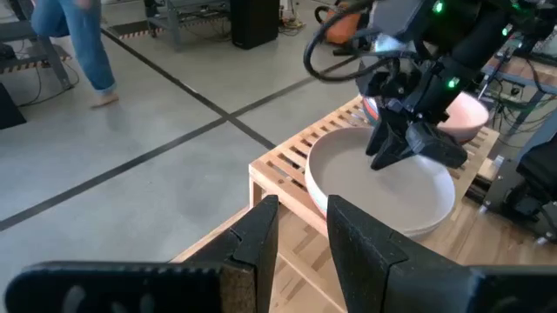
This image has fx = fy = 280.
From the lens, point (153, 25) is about 3658 mm away.
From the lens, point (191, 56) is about 3200 mm away.
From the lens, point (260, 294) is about 64 mm away.
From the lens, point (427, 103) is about 309 mm away.
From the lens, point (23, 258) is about 1342 mm away.
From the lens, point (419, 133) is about 276 mm away.
